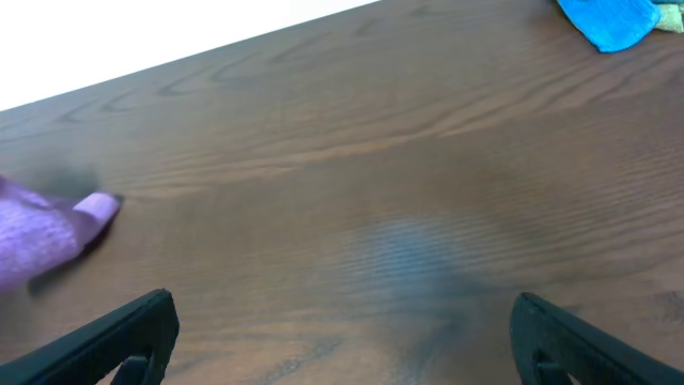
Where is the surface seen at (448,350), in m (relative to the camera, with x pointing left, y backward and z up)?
(-0.071, -0.225, -0.104)

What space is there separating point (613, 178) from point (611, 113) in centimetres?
7.7

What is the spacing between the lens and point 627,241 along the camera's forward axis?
0.239 m

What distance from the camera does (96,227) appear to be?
1.205 ft

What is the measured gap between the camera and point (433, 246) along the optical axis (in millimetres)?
274

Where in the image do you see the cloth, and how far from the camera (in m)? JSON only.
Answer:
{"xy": [48, 229], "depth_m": 0.319}

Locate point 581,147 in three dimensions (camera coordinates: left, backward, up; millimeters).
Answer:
(-210, -297, 38)

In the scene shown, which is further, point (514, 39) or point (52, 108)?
point (52, 108)

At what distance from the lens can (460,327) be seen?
0.231 meters

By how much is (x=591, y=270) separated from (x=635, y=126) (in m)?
0.151

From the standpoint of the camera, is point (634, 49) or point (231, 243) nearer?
point (231, 243)

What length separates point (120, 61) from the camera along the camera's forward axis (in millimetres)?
627

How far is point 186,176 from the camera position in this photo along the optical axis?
0.407 meters

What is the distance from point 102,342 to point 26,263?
0.345 metres

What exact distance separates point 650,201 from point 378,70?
309mm

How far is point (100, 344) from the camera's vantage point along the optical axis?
6.7 centimetres

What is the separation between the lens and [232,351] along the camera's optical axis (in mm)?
261

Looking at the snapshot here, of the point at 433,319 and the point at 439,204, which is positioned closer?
the point at 433,319
